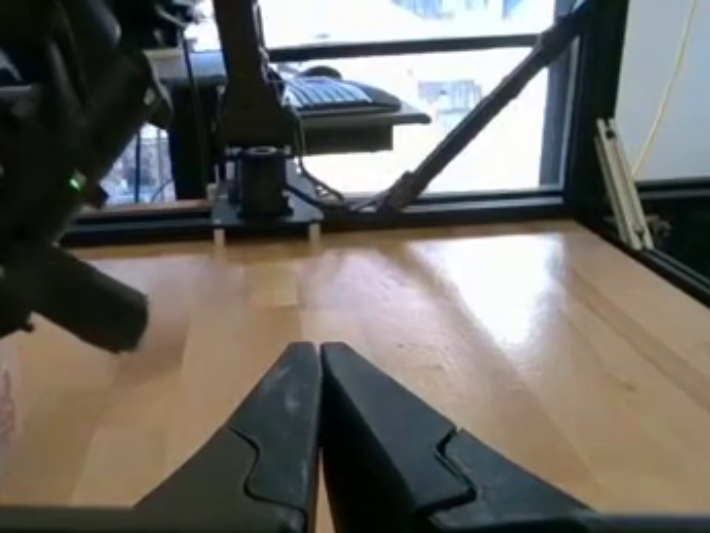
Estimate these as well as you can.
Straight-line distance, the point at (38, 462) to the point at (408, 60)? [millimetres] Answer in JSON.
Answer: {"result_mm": 3046}
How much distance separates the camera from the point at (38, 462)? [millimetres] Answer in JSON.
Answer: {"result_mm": 368}
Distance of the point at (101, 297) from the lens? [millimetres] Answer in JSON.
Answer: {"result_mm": 264}
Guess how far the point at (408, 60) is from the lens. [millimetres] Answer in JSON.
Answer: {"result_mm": 3185}
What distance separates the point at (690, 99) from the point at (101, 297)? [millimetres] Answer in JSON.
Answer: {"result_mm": 3215}
